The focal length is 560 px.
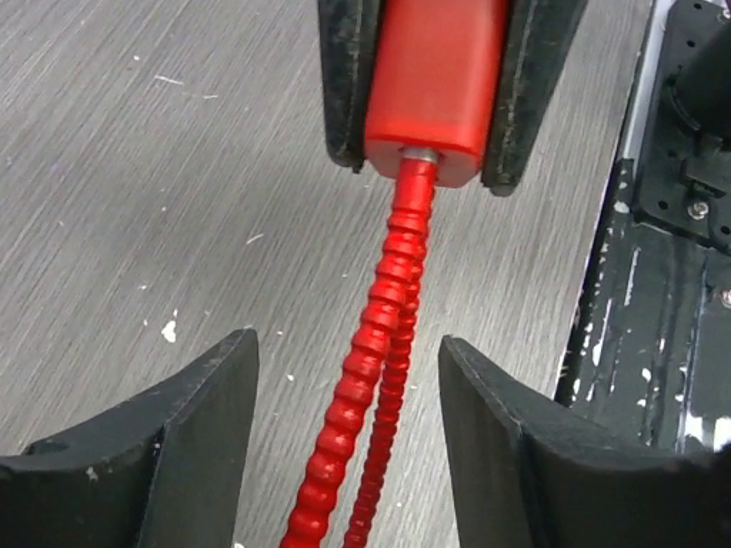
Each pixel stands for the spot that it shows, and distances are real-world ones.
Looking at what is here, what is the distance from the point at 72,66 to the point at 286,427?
9.48 inches

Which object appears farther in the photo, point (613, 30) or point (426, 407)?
point (613, 30)

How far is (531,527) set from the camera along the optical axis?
0.07m

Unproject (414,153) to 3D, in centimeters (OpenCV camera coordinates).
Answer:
(0.7, -1.7, 7.9)

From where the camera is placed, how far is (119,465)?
0.202 feet

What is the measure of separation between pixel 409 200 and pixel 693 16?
43.2cm

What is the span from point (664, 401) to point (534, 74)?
27.3cm

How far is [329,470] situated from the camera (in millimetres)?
77

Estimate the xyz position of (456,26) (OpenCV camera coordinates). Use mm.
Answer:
(12, -34, 76)

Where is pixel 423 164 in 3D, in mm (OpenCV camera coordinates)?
(8, -15, 80)

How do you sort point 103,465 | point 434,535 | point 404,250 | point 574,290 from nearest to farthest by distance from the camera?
point 103,465, point 404,250, point 434,535, point 574,290

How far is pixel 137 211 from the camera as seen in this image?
11.49 inches

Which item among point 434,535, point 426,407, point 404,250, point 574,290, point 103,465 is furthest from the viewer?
point 574,290

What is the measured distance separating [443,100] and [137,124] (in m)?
0.28

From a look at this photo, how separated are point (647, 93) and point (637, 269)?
0.13m

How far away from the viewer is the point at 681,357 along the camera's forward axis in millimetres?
307

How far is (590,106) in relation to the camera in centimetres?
36.9

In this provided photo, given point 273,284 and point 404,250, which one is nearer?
point 404,250

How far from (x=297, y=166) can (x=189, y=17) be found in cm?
12.5

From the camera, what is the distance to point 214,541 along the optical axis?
10.3 cm

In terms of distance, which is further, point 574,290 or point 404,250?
point 574,290

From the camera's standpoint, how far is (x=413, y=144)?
78 mm

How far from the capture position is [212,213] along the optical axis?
0.30 meters
